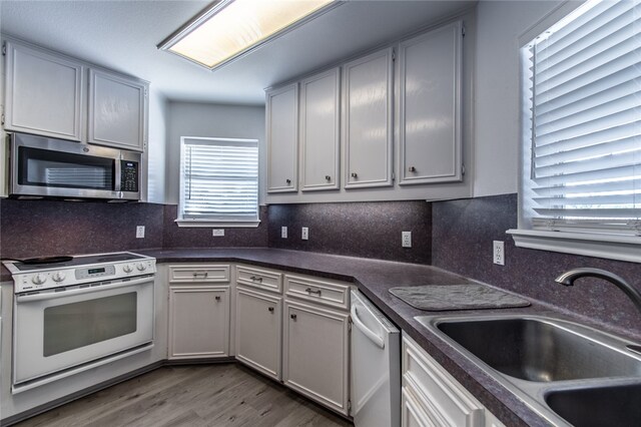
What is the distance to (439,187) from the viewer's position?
67.6 inches

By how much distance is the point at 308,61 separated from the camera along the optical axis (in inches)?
87.3

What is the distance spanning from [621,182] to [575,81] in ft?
1.33

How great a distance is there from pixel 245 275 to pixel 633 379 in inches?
83.0

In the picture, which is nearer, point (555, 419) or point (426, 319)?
point (555, 419)

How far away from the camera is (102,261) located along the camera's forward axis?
2141mm

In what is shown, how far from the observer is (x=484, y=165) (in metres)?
1.54

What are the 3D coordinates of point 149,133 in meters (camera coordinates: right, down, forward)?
(-1.50, -0.70, 2.65)

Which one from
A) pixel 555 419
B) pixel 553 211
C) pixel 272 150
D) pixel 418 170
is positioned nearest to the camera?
pixel 555 419

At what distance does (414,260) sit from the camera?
212cm

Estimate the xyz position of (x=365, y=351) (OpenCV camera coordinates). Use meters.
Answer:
(0.21, 0.63, 1.39)

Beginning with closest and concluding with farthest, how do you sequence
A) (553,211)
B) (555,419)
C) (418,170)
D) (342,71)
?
(555,419) < (553,211) < (418,170) < (342,71)

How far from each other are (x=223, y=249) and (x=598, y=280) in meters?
2.72

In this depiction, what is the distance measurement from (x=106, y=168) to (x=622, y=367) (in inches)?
116

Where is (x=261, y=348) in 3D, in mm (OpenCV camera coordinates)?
(-433, 996, 2227)

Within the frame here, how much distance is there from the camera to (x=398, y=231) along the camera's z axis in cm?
220

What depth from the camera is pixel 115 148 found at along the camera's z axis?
2385 mm

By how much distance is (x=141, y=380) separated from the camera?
226 centimetres

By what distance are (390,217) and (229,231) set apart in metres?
1.65

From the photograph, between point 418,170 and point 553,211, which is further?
point 418,170

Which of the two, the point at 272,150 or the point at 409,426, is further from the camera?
the point at 272,150

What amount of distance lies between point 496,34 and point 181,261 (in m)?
2.50

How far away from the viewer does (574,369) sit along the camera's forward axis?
0.91 metres
